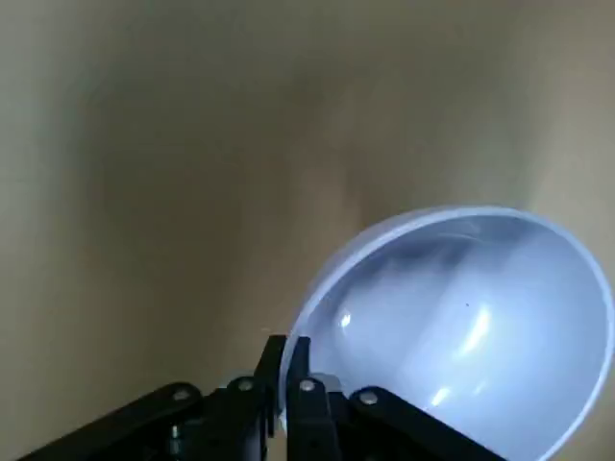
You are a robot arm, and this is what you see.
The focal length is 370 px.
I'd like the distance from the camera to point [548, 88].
It's roughly 27.4 centimetres from the lens.
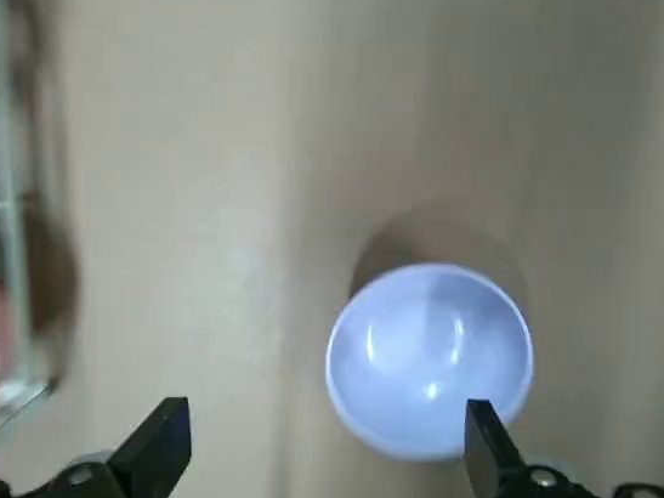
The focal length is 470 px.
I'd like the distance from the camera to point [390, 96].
It's roughly 31.9 centimetres from the lens.
